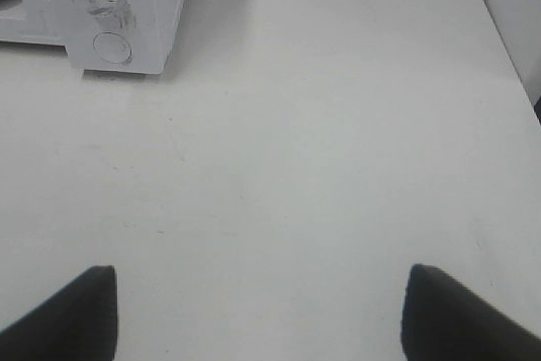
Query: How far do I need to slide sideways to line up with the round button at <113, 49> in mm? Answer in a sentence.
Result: With respect to the gripper tips, the lateral displacement of the round button at <113, 49> is 136 mm to the left.
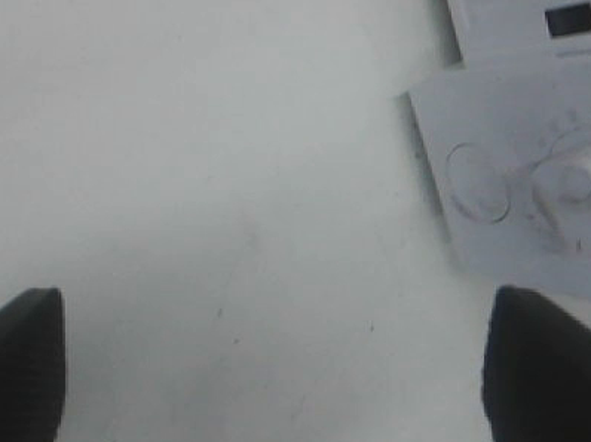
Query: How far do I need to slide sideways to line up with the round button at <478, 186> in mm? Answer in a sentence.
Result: With respect to the gripper tips, the lateral displacement of the round button at <478, 186> is 89 mm to the right.
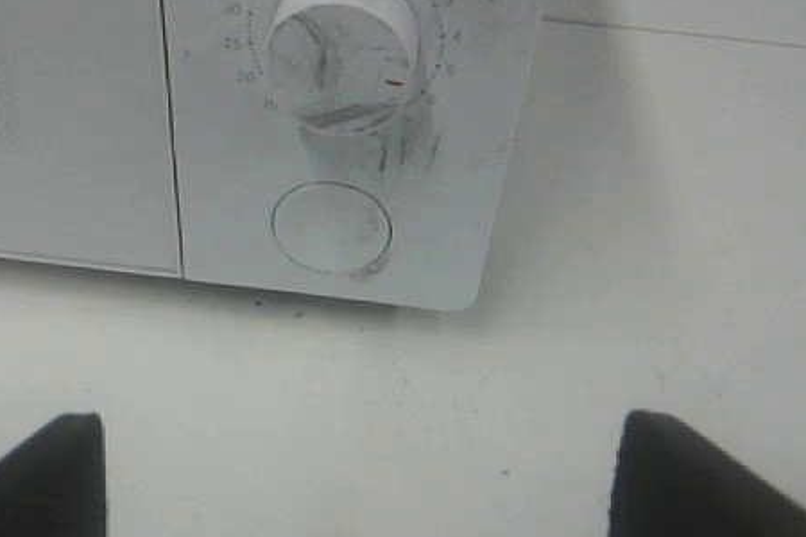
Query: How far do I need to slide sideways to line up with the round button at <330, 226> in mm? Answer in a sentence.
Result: With respect to the gripper tips, the lateral displacement of the round button at <330, 226> is 7 mm to the left.
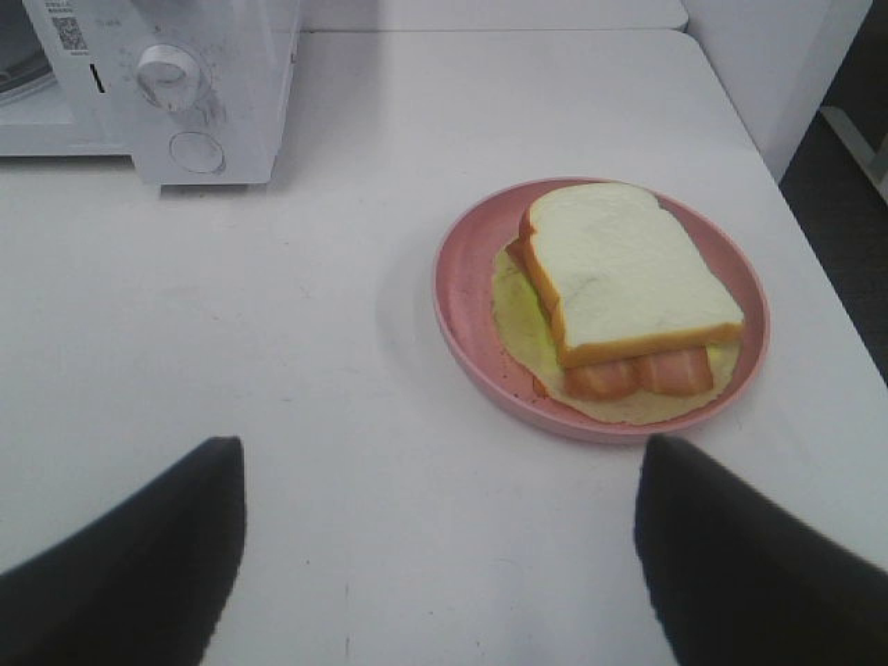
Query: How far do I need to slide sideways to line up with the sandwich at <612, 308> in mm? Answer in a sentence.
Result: With respect to the gripper tips, the lateral displacement of the sandwich at <612, 308> is 102 mm to the right.
